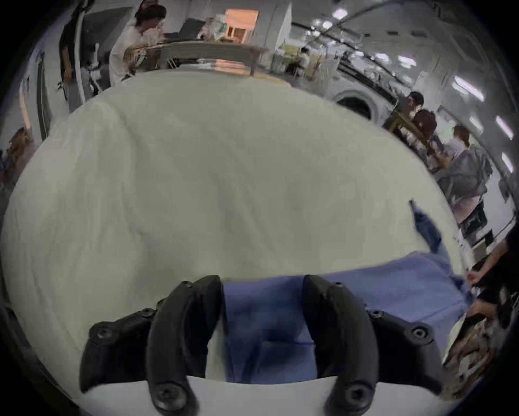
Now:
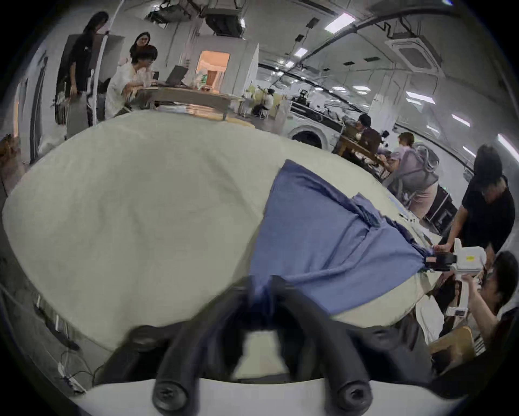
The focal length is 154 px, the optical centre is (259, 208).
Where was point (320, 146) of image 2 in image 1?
[369, 117]
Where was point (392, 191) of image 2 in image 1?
[439, 190]
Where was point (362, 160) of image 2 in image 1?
[412, 143]
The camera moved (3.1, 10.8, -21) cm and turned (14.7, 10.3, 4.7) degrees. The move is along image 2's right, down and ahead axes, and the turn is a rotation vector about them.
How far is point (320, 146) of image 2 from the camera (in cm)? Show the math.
In image 1: (369, 117)
Lens distortion: too large to triangulate
Estimated depth ≈ 141.1 cm
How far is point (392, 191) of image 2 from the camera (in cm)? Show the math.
In image 1: (439, 190)
Lens distortion: too large to triangulate
Estimated depth ≈ 115.7 cm
